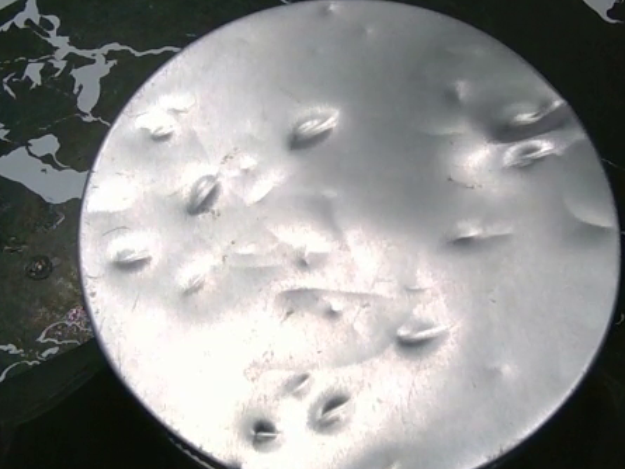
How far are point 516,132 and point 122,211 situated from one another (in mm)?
62

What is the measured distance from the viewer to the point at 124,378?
8.3cm

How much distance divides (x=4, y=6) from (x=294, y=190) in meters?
0.152

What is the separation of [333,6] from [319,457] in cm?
7.4

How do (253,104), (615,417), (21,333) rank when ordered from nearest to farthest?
(615,417)
(253,104)
(21,333)

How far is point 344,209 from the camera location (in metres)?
0.091

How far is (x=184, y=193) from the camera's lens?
94 mm

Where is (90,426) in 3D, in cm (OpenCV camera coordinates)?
(-2.8, 2.4, 7.8)

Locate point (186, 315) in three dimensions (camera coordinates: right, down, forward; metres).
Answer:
(-0.018, 0.011, 0.087)

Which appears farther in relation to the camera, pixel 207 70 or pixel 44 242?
pixel 44 242

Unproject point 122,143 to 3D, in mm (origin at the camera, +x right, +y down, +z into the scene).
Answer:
(-29, -14, 98)

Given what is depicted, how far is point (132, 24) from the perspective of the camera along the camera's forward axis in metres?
0.191

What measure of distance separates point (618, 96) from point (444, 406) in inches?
5.45

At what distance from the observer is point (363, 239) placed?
9.0 cm

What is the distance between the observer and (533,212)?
0.090 m

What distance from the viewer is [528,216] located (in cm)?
8.9

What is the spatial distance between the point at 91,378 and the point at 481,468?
0.060 metres

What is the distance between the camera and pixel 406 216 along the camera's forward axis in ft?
0.297

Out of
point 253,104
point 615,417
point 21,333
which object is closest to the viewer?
point 615,417

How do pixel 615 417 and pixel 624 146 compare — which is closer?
pixel 615 417

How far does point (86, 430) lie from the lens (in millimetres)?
76

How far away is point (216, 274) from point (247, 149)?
2.1cm

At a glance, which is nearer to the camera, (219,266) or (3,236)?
(219,266)
